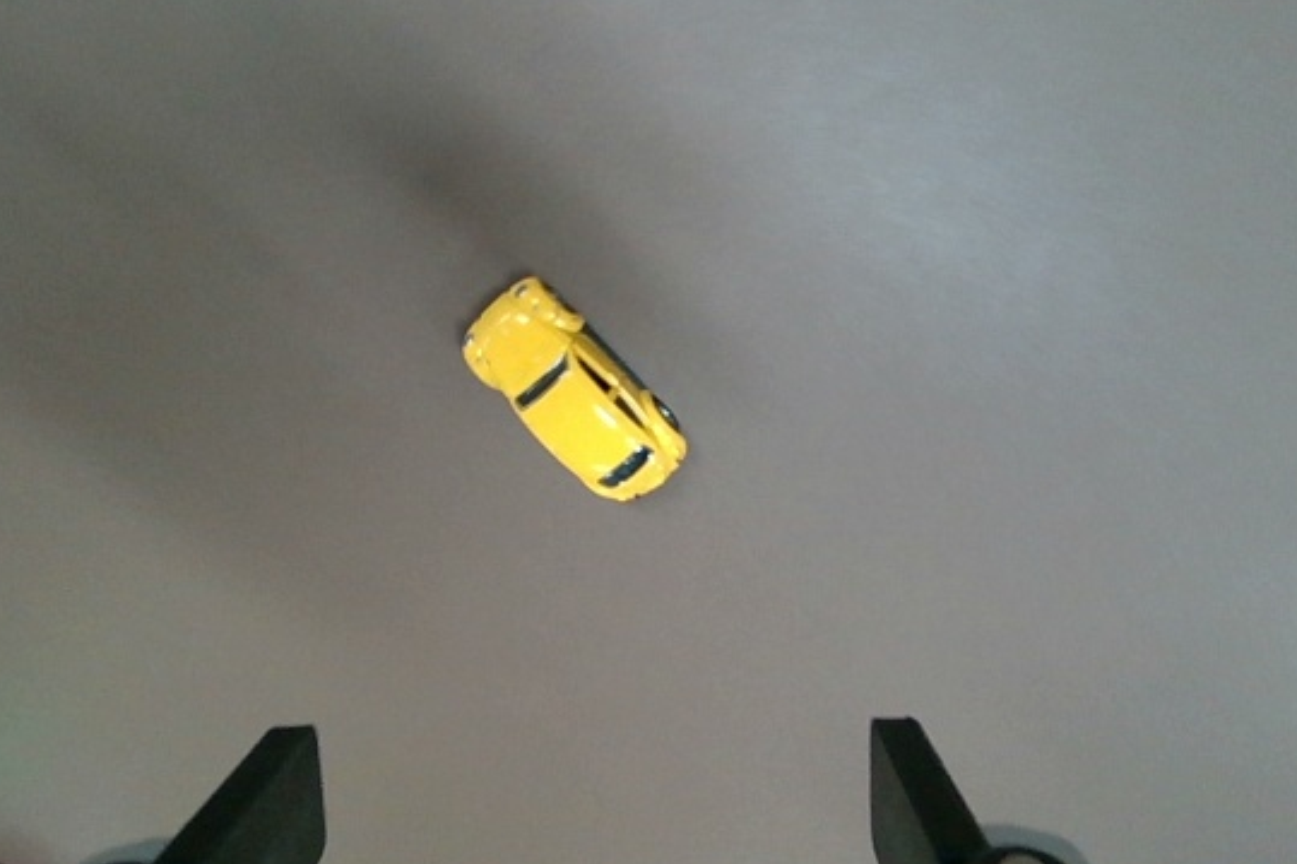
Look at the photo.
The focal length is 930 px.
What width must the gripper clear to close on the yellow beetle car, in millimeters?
Best guess: 43 millimetres.
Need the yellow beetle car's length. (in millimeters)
I'd say 97 millimetres.
